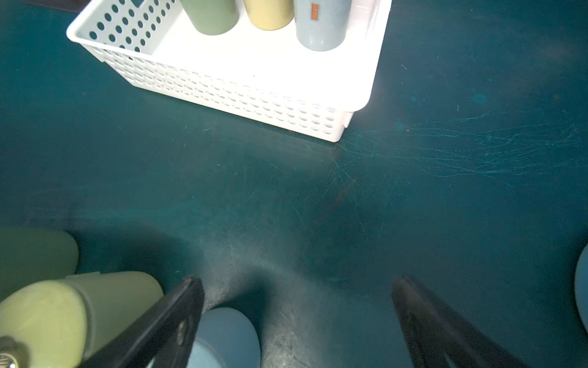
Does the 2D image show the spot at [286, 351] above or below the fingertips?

below

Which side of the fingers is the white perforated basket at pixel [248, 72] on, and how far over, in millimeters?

71 mm to the left

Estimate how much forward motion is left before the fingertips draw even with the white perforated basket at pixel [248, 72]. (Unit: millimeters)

280 mm

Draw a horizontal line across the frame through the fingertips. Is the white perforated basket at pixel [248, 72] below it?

no

